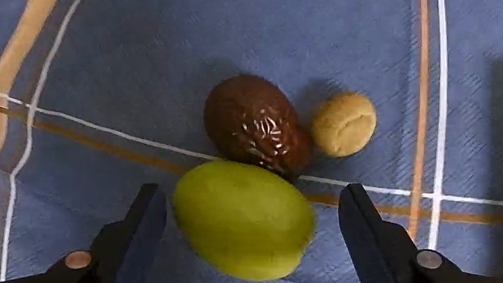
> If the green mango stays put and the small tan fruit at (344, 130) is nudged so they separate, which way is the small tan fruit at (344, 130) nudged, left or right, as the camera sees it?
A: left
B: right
B: right
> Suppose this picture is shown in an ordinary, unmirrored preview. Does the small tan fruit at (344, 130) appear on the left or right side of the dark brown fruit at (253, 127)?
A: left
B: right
B: right
